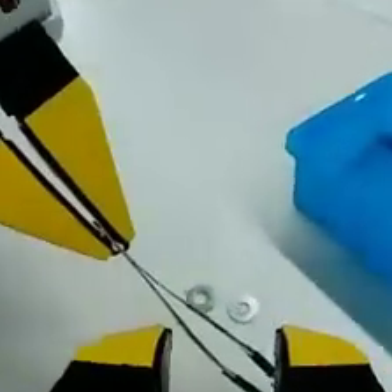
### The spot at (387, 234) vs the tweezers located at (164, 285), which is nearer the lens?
I'd say the spot at (387, 234).

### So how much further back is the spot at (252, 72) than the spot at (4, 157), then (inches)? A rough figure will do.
by 10 inches

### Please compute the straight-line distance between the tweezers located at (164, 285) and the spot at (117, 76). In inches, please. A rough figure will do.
They're about 10 inches apart.

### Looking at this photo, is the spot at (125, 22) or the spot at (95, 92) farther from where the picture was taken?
The spot at (125, 22) is more distant.

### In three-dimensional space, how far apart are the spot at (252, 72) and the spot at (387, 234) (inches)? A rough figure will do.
Straight line: 9 inches.

